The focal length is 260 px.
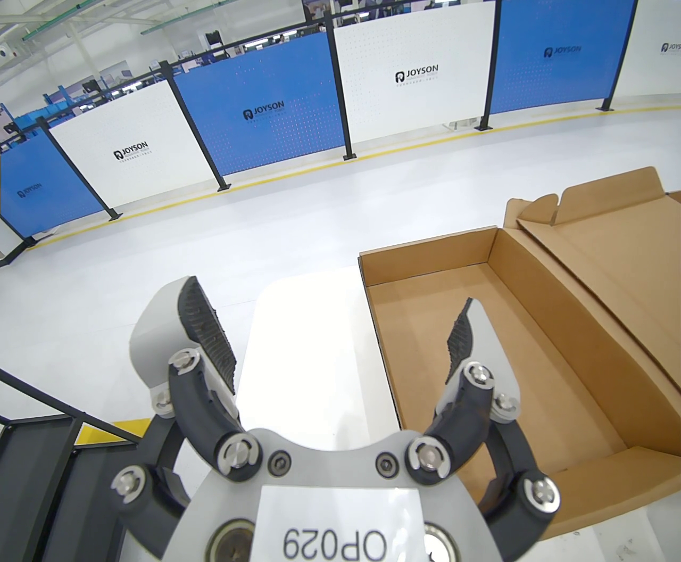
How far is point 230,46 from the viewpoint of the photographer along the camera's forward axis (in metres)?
1.995

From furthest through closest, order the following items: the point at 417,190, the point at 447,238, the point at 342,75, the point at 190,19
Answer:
1. the point at 190,19
2. the point at 342,75
3. the point at 417,190
4. the point at 447,238

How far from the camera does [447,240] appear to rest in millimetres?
372

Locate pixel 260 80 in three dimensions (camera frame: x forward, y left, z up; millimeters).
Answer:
(2122, 583, 1759)

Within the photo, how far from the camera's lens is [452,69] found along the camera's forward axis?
7.213 ft

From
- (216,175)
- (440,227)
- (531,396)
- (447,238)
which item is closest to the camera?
(531,396)

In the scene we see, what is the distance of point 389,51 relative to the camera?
2091 millimetres

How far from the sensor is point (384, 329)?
35.6 centimetres

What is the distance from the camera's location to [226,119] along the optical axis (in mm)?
2285

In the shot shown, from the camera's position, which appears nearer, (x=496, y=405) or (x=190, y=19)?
(x=496, y=405)

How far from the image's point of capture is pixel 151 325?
8.8 centimetres

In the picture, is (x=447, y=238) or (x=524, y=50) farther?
(x=524, y=50)

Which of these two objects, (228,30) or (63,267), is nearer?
(63,267)

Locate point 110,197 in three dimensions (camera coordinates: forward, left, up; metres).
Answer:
(2.620, 2.325, 0.941)

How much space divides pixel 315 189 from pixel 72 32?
3.585 meters

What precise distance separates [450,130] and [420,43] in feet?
2.860

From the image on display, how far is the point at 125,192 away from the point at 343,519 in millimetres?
3496

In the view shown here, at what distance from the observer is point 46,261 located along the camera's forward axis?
2432mm

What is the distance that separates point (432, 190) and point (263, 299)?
6.110ft

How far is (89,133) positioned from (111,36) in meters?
1.632

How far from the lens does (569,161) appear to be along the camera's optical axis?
6.103ft

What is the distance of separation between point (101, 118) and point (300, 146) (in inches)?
71.61

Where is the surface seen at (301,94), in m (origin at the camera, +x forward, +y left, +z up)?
(2.233, 0.236, 1.699)
